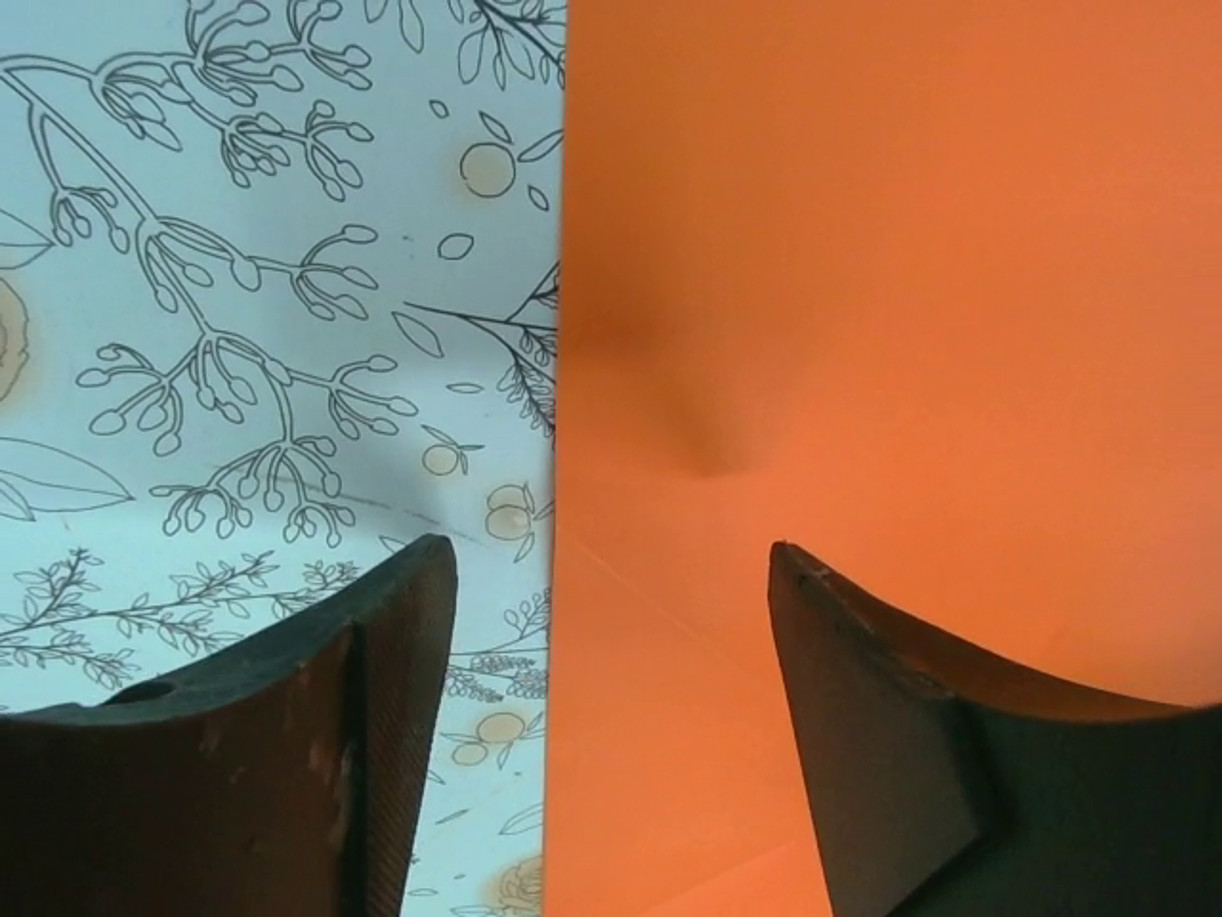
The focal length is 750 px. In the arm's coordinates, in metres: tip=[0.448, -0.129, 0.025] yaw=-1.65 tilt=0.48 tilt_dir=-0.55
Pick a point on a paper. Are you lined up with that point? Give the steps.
Paper: pixel (277, 209)
Where the gripper would land: (595, 520)
Offset right in the image ≈ -0.052 m
Offset up in the image ≈ 0.066 m
Image right, in the arm's axes = (cos(yaw), sin(yaw)) = (cos(-1.65), sin(-1.65)) = (-0.079, -0.997)
Image up, in the arm's axes = (-sin(yaw), cos(yaw)) = (0.997, -0.079)
Move = offset right × image right + offset up × image up = -0.052 × (-0.079, -0.997) + 0.066 × (0.997, -0.079) = (0.070, 0.047) m
Target = tip + move = (0.448, -0.129) + (0.070, 0.047) = (0.518, -0.082) m
Length of the move = √(0.070² + 0.047²) = 0.084 m
Lined up (within 0.02 m)? 0.084 ≥ 0.02, so no
